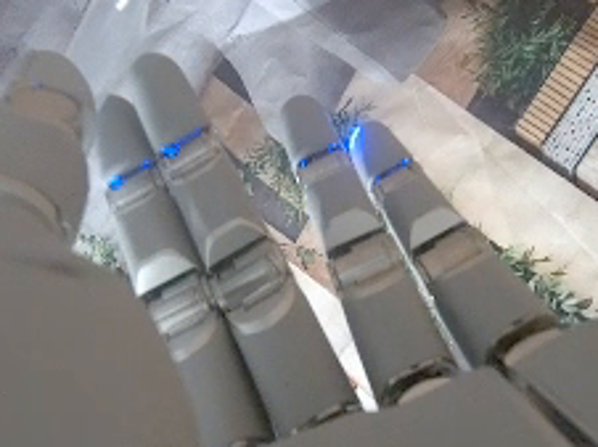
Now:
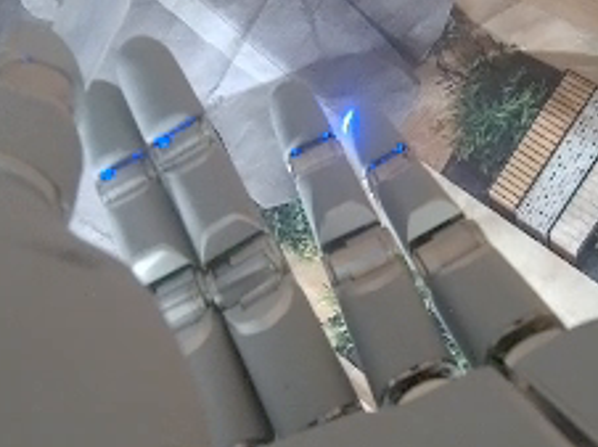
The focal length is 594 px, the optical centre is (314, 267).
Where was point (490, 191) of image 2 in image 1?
[516, 127]
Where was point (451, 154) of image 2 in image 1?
[477, 89]
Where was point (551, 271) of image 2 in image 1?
[575, 208]
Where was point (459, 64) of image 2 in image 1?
out of view
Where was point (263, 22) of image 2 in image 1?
out of view
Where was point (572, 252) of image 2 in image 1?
out of view
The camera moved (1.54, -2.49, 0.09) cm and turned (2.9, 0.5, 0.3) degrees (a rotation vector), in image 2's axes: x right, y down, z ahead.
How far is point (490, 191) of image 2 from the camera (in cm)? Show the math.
Same point in image 1: (516, 127)
Lens distortion: small, but non-square pixels can throw off triangulation
Estimated depth ≈ 51.3 cm
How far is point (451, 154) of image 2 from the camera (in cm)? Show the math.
Same point in image 1: (477, 89)
Lens distortion: small, but non-square pixels can throw off triangulation
Estimated depth ≈ 52.1 cm
